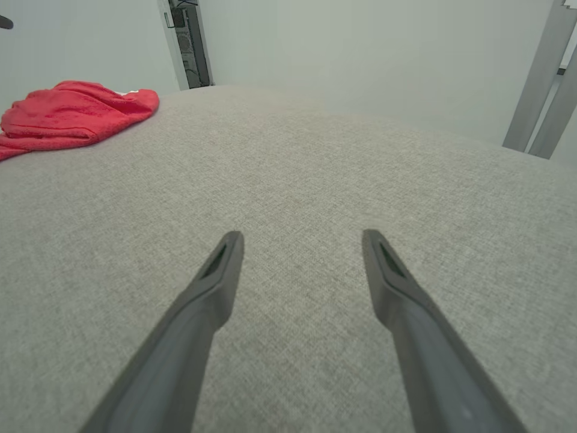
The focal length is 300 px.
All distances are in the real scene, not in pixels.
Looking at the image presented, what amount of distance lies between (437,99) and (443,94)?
0.043ft

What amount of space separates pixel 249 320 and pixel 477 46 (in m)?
0.595

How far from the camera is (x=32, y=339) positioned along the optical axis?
13.4 centimetres

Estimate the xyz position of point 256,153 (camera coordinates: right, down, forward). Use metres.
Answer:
(-0.027, -0.055, 0.256)

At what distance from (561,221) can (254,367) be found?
0.610ft

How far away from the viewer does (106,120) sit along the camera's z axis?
1.049 ft

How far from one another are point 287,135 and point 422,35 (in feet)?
1.456

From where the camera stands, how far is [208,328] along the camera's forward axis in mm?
79

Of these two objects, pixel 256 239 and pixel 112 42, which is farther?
pixel 112 42

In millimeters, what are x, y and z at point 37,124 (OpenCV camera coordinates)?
(-272, -100, 315)

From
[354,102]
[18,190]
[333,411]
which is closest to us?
[333,411]

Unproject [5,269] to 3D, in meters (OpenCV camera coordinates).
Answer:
(-0.171, 0.032, 0.174)

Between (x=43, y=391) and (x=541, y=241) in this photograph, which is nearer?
(x=43, y=391)

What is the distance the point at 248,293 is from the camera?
0.456ft

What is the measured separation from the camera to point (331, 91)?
757 millimetres

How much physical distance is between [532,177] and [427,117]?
451 mm

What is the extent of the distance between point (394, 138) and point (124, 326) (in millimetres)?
257

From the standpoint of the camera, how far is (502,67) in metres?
0.477

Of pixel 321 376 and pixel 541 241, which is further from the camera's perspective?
pixel 541 241

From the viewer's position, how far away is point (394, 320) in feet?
0.264

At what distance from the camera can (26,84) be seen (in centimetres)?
68.2

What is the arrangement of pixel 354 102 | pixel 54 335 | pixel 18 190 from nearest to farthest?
pixel 54 335, pixel 18 190, pixel 354 102

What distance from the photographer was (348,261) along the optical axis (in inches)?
5.85
